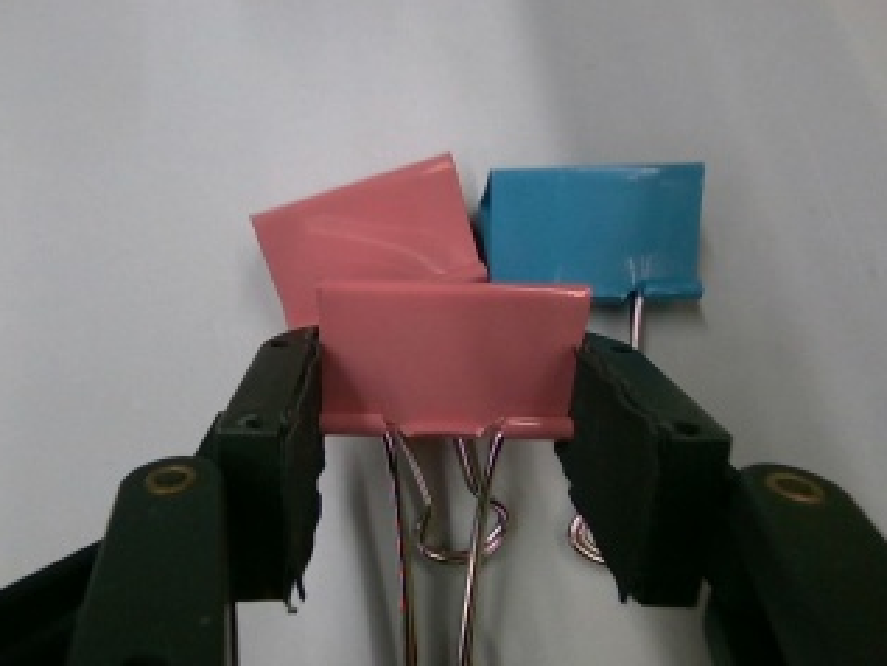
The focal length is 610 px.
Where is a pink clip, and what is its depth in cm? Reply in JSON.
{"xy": [381, 228], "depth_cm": 11.6}
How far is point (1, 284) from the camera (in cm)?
13.6
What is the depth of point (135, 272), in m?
0.136
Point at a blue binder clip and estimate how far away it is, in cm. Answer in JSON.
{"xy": [594, 225], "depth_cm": 11.7}
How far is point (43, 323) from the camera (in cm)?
13.3
